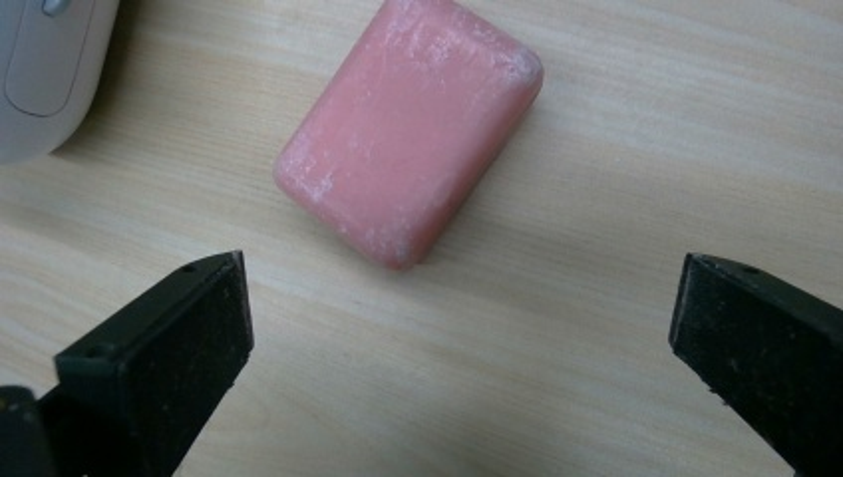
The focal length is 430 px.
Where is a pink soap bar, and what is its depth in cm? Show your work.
Location: (396, 144)
Opposite edges: (336, 76), (481, 175)
Apparent size = sqrt((481 - 336)**2 + (175 - 76)**2) = 176 px
Actual size ~ 5.2 cm
Distance from the camera = focal length * actual size / apparent size = 430 * 5.2 / 176 = 12.7 cm
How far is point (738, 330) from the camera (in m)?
0.074
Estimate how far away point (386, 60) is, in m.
0.126
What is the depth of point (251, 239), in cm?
16.5
